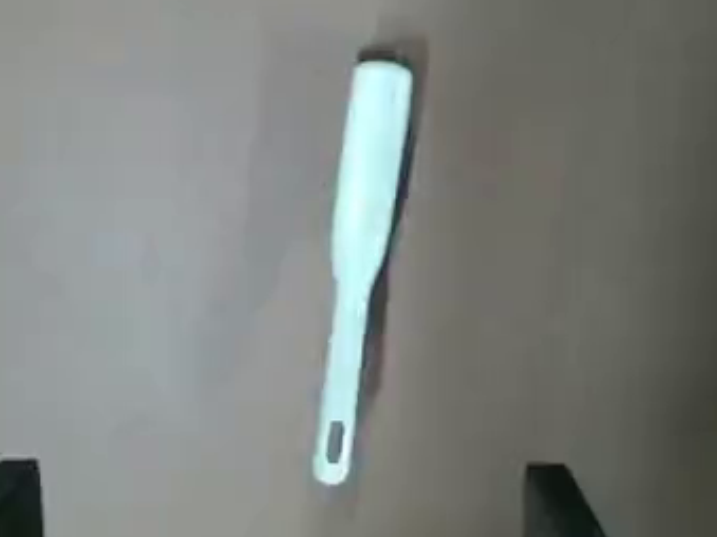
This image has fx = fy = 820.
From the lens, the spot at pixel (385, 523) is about 650mm away.
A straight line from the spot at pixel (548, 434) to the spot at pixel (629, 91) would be 261mm long.
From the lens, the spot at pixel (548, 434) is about 636mm away.
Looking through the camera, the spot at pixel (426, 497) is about 646mm away.
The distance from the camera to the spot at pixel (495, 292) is 608mm.
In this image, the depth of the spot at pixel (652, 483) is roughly 650mm.
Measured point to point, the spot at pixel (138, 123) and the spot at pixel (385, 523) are 356mm apart.
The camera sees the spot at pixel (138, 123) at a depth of 568mm.
